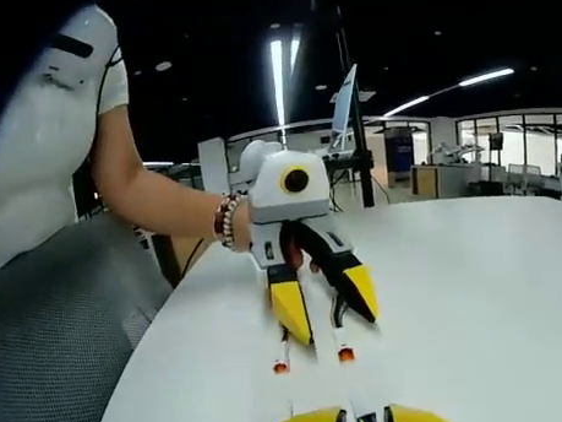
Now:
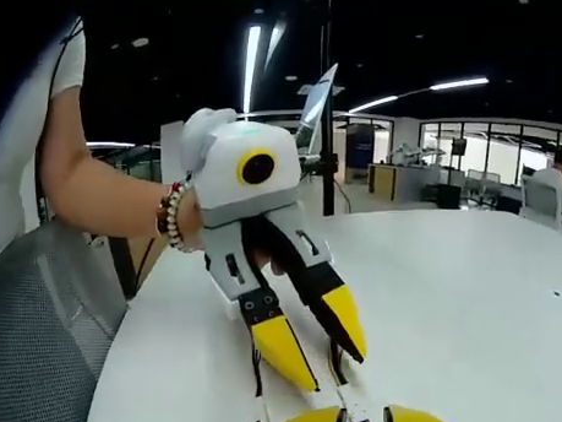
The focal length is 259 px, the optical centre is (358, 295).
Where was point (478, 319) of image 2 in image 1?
[508, 279]
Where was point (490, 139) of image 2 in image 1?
[526, 131]
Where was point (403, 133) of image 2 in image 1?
[440, 132]
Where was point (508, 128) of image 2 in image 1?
[541, 118]
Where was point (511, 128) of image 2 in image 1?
[544, 118]
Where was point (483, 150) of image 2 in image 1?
[520, 143]
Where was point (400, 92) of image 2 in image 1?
[431, 92]
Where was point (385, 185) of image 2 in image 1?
[428, 186]
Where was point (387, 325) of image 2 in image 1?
[416, 285]
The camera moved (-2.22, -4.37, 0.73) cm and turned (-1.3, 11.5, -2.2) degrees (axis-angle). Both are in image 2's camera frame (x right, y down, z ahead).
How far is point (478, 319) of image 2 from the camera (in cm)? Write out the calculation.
Same point in image 1: (508, 279)
Lens distortion: too large to triangulate
Estimated depth ≈ 26.4 cm
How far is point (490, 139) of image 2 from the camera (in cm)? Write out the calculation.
Same point in image 1: (526, 131)
Lens distortion: too large to triangulate
Estimated depth ≈ 460.5 cm
